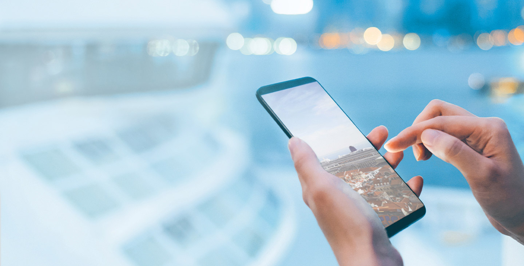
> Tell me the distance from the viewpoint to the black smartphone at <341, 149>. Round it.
Close to 11 in.
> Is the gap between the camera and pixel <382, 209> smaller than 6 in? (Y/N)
N
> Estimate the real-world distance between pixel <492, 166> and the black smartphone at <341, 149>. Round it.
About 4 in, straight-line.
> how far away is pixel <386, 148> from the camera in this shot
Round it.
Roughly 12 in.
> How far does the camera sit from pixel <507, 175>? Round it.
The depth is 11 in.
